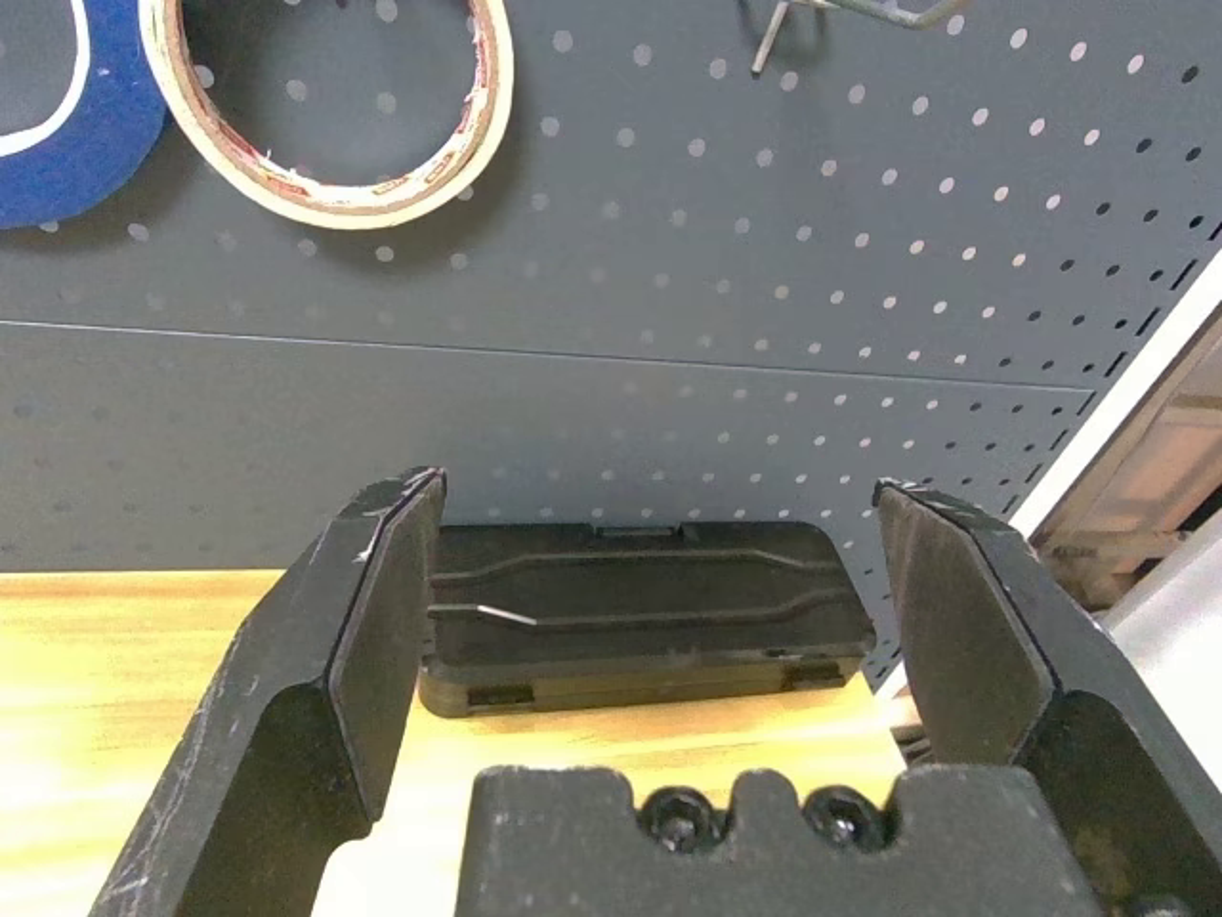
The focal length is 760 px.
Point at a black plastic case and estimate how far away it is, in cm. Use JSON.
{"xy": [548, 616], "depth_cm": 32.2}
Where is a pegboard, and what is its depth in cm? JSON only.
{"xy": [718, 295], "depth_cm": 29.4}
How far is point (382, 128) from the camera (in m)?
0.227
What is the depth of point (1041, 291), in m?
0.322
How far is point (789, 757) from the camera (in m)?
0.334
